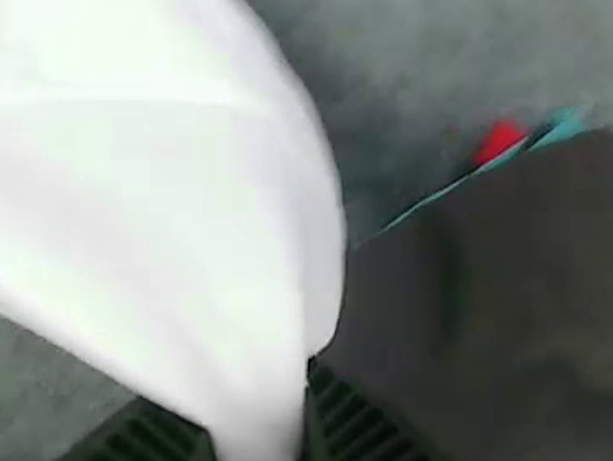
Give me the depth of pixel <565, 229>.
About 12.4 inches.
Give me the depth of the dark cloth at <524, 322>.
About 12.1 inches.
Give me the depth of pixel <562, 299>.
About 12.3 inches.
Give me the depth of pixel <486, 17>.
About 14.2 inches.
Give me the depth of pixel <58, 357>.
About 11.5 inches.
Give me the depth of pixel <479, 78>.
About 14.2 inches.
